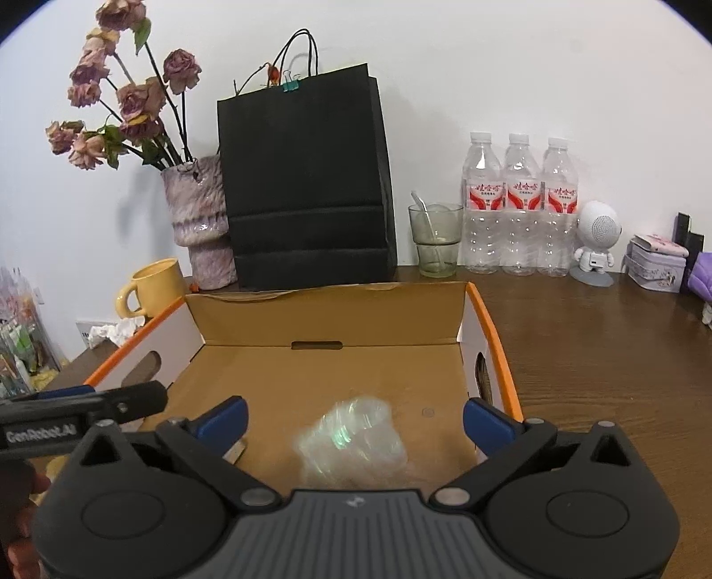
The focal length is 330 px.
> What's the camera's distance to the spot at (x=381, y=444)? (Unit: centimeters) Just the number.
22.9
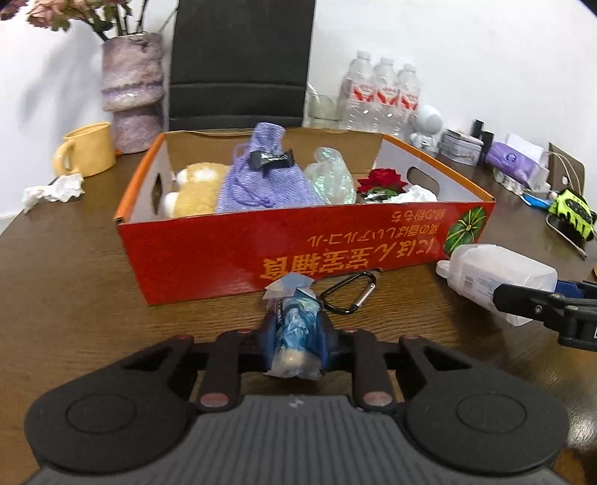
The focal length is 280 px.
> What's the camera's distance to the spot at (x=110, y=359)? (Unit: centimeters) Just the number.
13.9
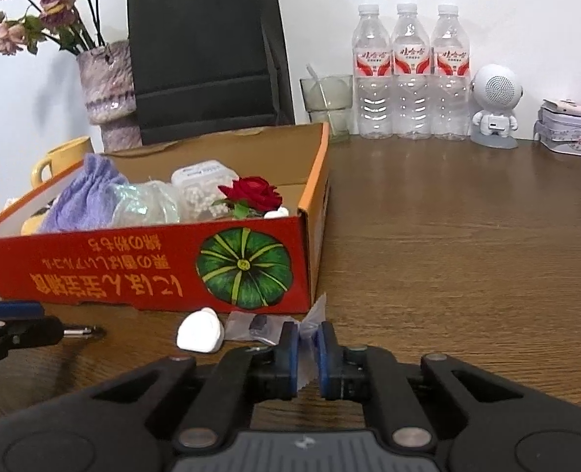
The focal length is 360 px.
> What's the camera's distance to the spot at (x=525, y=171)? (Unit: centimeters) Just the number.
40.4
